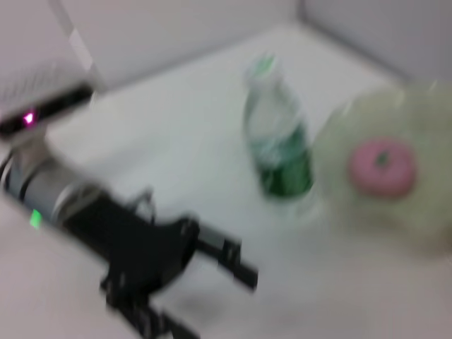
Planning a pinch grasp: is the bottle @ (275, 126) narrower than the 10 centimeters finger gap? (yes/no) yes
